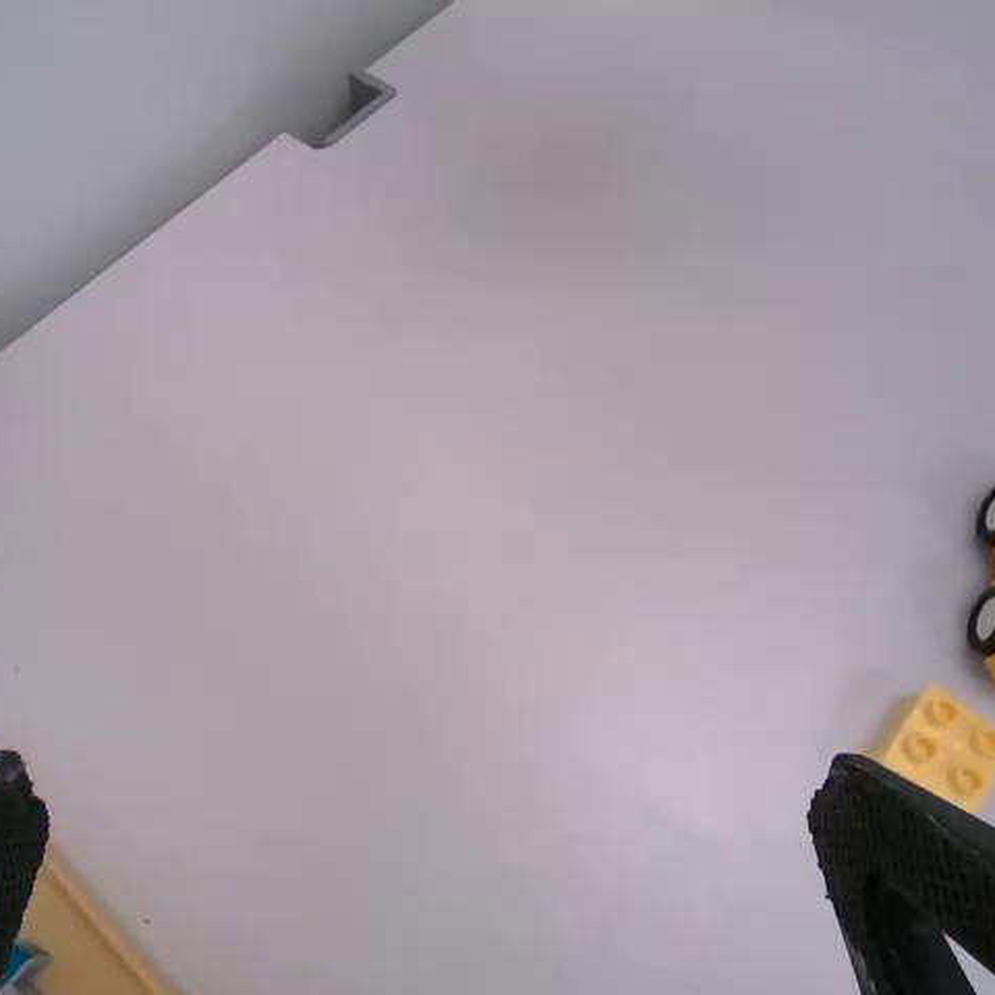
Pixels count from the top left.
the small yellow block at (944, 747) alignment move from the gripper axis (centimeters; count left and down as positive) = (-18.1, 12.4)
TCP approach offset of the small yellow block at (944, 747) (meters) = 0.142
